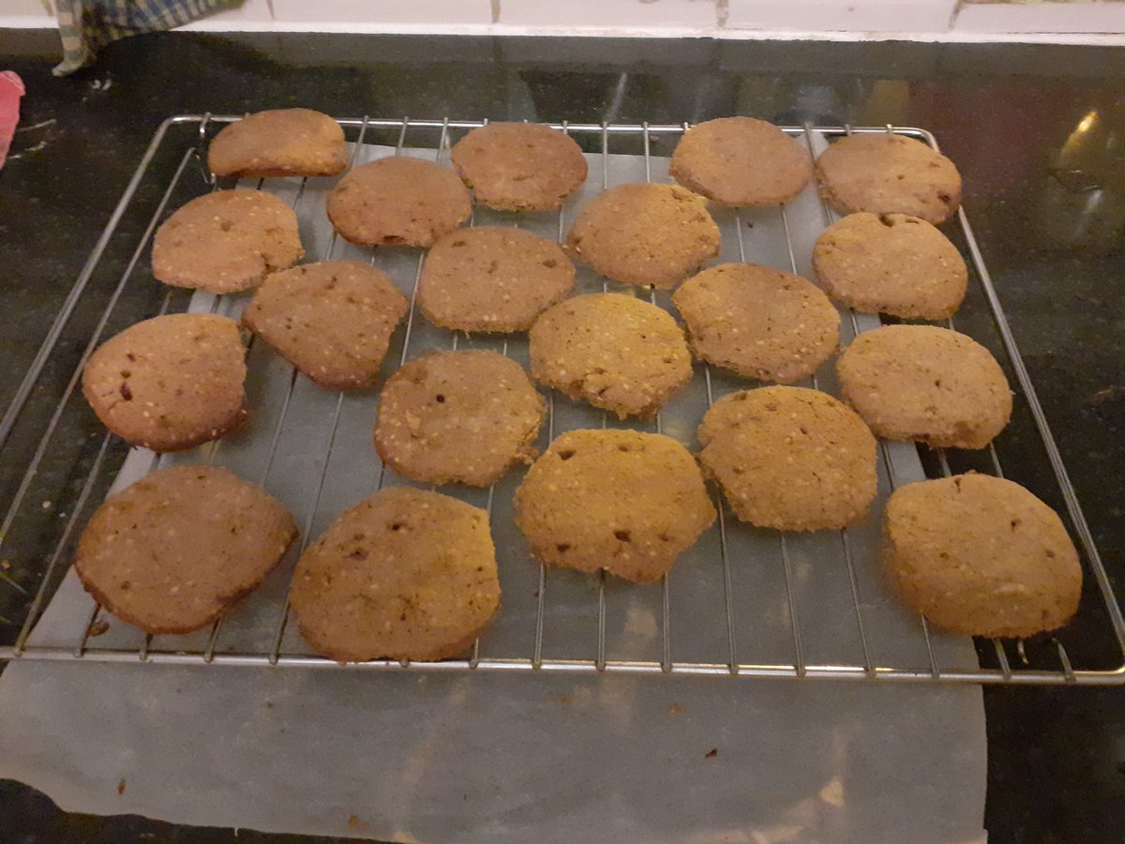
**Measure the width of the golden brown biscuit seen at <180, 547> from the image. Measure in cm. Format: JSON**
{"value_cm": 7}

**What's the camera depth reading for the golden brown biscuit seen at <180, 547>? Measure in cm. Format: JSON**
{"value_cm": 36}

